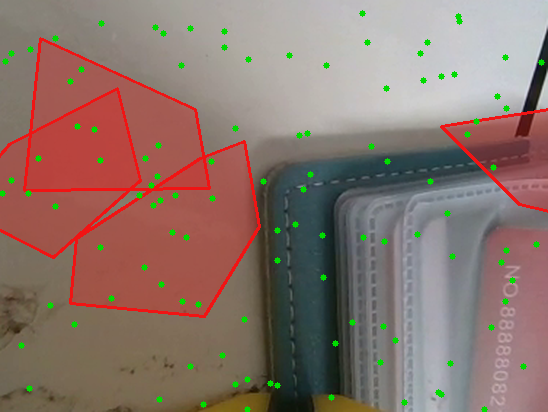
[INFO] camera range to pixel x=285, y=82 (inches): 3
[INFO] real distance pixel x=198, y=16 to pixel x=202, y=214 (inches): 1
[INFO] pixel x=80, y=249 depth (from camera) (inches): 3
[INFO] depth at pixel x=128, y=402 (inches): 3
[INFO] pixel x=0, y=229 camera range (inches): 3
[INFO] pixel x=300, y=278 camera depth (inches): 4
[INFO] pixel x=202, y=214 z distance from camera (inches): 3
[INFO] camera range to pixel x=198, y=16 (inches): 3
